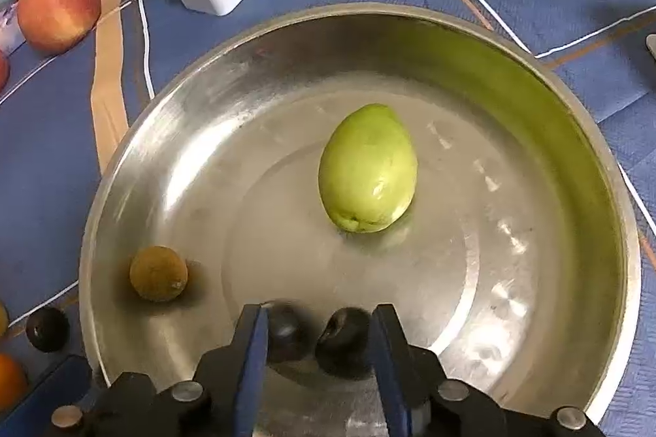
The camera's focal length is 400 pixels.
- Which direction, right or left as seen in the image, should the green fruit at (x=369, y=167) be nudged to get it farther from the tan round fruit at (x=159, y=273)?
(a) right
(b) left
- (a)
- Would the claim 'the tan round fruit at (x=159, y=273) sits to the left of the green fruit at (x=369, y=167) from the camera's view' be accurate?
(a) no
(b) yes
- (b)
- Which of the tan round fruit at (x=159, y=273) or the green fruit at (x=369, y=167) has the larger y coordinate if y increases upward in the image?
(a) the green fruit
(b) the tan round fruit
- (a)
